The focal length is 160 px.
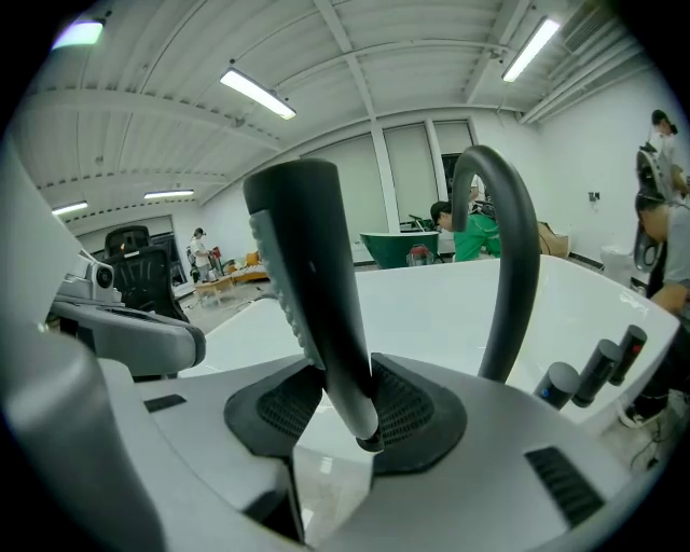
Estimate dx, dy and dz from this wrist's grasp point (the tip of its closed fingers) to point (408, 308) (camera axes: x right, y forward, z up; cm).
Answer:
(26.6, 55.9, -9.6)

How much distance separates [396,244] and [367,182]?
1.478 m

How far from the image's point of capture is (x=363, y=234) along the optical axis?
2550mm

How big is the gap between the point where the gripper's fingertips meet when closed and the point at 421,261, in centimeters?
192.7

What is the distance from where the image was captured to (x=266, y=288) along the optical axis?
2974 mm

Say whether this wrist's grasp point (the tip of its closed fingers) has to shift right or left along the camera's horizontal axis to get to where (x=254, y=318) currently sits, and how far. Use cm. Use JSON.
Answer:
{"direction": "left", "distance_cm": 36.2}

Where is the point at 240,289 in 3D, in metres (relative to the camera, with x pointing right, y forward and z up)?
(-2.350, 3.197, -0.337)

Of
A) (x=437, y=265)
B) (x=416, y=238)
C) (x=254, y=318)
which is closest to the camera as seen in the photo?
(x=254, y=318)

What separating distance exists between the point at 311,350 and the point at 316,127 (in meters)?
3.758

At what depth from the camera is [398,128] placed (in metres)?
2.386

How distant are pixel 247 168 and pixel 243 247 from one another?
2110mm

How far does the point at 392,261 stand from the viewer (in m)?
2.490

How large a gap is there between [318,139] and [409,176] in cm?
196.9

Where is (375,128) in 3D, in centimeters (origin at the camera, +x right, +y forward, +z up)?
(51.8, 239.4, 269.6)

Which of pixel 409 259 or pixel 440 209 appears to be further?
pixel 409 259

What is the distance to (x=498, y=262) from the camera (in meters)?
0.632

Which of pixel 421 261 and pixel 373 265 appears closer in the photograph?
pixel 421 261

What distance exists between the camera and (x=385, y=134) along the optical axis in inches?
97.81

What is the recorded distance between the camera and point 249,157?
9.548 ft

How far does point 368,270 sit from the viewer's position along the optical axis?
3002mm

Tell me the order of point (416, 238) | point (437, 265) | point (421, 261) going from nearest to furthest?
point (437, 265)
point (421, 261)
point (416, 238)

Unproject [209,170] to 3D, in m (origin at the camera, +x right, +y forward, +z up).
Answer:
(-3.260, 2.754, 2.445)

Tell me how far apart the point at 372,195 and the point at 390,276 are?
2.668 meters

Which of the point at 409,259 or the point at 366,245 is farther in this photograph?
the point at 366,245

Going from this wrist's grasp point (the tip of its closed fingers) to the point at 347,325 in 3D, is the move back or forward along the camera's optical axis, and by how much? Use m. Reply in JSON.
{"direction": "back", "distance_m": 0.036}

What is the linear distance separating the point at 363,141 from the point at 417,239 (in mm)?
2200

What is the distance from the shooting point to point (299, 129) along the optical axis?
2467mm
